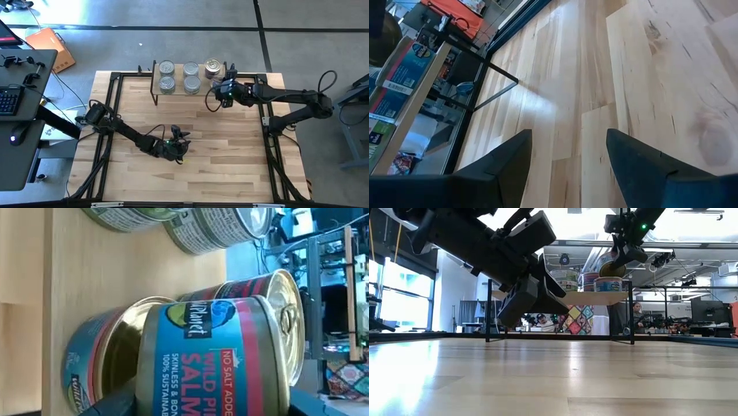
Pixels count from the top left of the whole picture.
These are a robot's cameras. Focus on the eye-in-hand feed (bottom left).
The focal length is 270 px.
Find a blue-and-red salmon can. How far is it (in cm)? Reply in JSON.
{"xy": [215, 378], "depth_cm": 7.7}
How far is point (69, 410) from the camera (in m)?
0.153
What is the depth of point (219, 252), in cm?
28.8
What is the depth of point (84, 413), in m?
0.071
